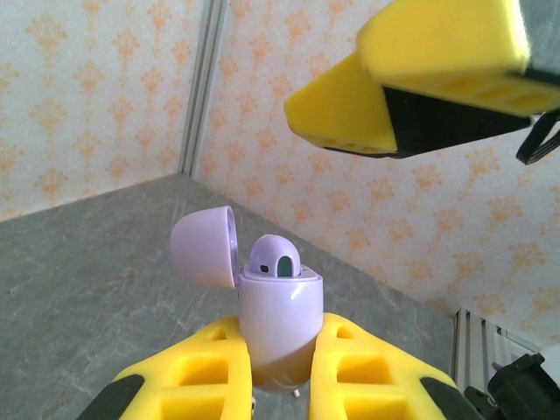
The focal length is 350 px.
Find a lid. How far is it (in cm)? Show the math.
Pixel: (203, 242)
Edges: (203, 210), (203, 285)
Size in pixels = 285 - 210 = 75 px
True size: about 1.8 cm
Distance = focal length * true size / size in pixels = 350 * 1.8 / 75 = 8.4 cm
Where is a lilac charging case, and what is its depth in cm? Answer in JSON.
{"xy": [281, 290], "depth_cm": 7.3}
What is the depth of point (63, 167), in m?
0.628
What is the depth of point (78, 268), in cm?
50.5
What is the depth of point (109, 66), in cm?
62.0
